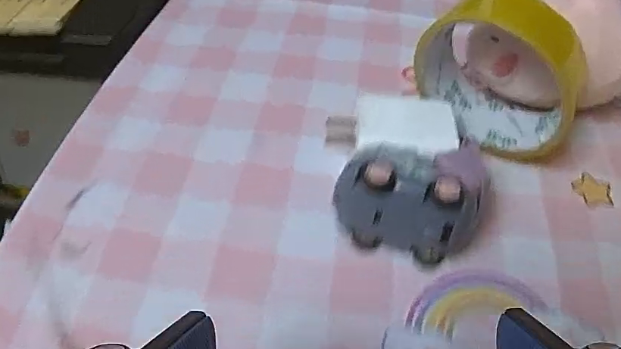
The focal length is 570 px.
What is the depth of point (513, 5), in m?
0.27
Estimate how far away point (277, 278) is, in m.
0.24
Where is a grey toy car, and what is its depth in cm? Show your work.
Position in the image: (421, 205)
Opposite edges: (336, 207), (482, 203)
Size in pixels = √((482 - 336)² + (207 - 203)²) = 146 px
Physical size ≈ 6.4 cm
Depth = focal length × physical size / size in pixels = 570 × 6.4 / 146 = 25.0 cm
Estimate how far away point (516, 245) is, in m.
0.26
